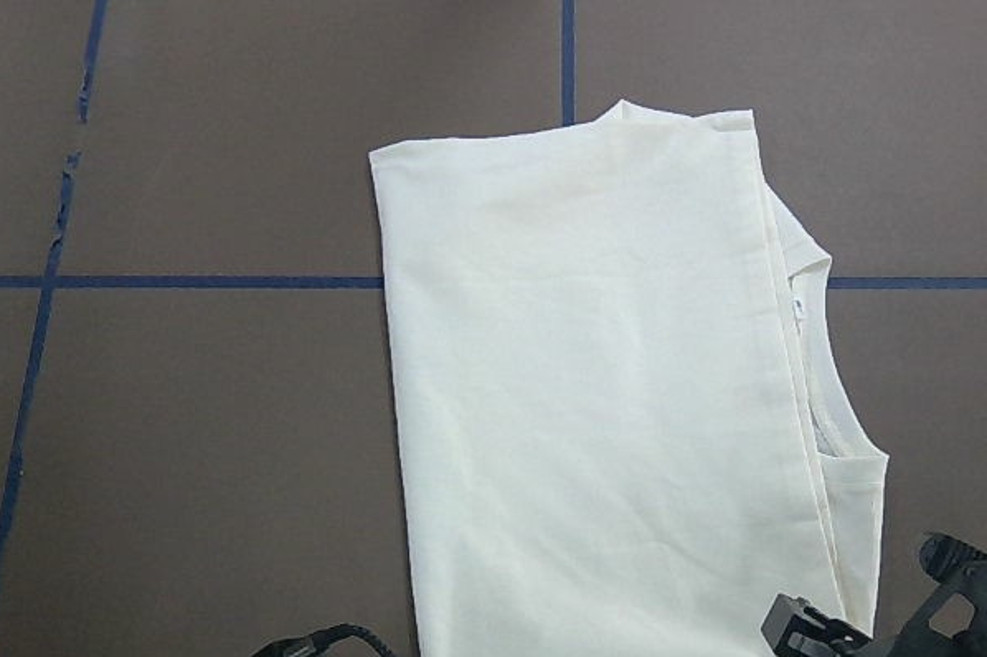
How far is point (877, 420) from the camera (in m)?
0.858
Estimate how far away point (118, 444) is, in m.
0.850
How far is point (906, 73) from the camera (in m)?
0.974
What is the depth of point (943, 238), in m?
0.916
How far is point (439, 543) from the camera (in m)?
0.806
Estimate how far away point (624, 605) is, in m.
0.796
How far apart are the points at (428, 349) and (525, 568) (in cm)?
18.2
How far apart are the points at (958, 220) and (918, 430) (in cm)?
18.8
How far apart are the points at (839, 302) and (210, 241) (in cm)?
49.4
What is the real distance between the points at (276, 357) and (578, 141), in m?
0.288
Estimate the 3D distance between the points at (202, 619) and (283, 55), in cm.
47.9
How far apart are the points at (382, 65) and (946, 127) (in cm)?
47.4
